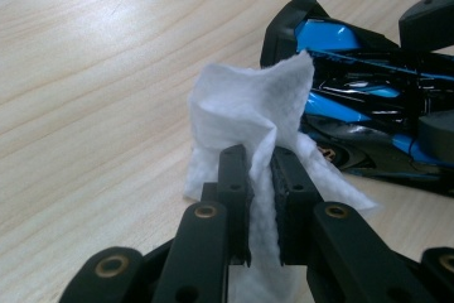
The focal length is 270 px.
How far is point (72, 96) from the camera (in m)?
0.123
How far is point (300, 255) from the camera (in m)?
0.068
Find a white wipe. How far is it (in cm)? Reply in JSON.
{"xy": [246, 102], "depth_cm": 8.0}
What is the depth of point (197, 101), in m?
0.081
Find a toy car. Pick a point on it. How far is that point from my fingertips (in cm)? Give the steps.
Where the fingertips would meet: pixel (253, 169), depth ~ 11.4 cm
Toy car: pixel (399, 118), depth ~ 10.3 cm
Ahead = object depth - fingertip depth = 10.3 - 11.4 = -1.1 cm
Right of the fingertips ~ 5.4 cm
Down from the fingertips ~ -2.0 cm
Total distance = sqrt(ahead**2 + right**2 + down**2) = sqrt((-1.1)**2 + 5.4**2 + (-2.0)**2) = 5.9 cm
